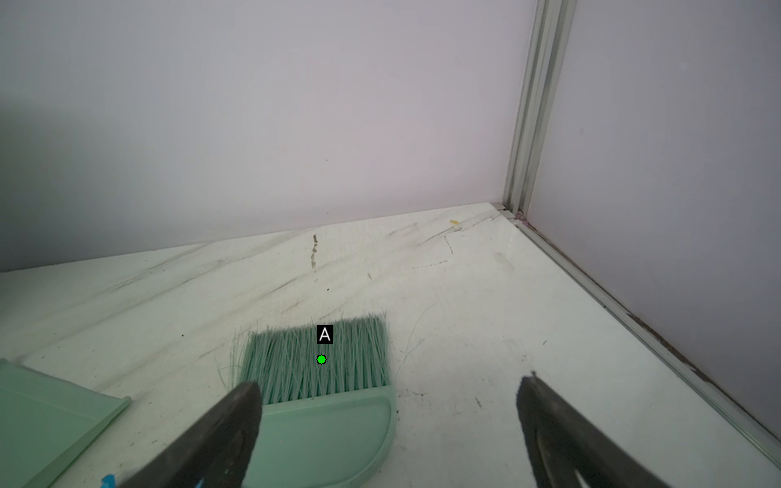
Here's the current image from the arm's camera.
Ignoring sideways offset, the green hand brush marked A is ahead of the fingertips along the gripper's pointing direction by 9.6 centimeters.
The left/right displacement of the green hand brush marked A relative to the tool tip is 5.0 centimeters left.
